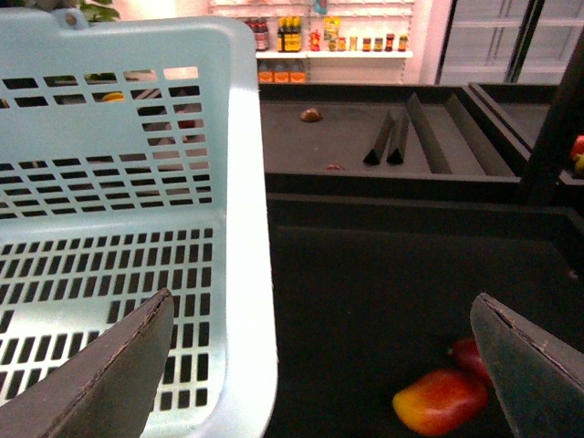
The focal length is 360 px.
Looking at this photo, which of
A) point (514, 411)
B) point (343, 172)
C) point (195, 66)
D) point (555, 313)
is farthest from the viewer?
point (343, 172)

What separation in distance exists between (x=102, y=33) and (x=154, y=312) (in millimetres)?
259

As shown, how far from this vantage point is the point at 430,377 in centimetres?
47.3

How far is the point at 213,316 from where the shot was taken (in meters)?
0.329

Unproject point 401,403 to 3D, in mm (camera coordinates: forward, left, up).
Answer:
(451, -137, -225)

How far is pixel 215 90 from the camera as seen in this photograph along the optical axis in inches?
11.41

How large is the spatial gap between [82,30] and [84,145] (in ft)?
0.323

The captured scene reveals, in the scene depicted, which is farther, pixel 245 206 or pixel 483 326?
pixel 245 206

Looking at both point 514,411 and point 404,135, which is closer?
point 514,411

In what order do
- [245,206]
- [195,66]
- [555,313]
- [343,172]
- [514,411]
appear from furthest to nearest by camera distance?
[343,172] > [555,313] > [195,66] > [245,206] > [514,411]

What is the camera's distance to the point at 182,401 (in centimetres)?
28.6

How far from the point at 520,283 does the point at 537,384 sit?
0.687 metres

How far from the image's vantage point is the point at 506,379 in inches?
3.38

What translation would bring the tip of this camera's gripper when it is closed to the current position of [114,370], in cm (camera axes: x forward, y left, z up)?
(-2.9, 4.3, -0.6)

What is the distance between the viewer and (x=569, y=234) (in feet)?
2.278

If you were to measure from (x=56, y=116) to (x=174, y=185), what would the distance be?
11.3 centimetres

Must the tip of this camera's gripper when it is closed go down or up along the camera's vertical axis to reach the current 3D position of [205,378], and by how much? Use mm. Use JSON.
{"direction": "down", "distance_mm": 105}

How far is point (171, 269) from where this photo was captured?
0.357 metres

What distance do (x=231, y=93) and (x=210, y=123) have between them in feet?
0.324

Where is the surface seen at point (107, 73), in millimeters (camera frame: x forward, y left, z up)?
(306, 157, 127)

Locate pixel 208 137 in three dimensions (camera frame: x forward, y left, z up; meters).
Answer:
(0.322, 0.074, 0.076)

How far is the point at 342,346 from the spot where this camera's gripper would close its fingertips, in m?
0.486

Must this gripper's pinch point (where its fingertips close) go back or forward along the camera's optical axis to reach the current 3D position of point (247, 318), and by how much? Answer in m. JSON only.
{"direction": "forward", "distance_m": 0.041}

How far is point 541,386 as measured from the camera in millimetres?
75

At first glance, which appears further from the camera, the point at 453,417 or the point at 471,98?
the point at 471,98

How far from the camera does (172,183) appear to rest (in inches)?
14.14

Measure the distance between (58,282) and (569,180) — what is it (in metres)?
0.934
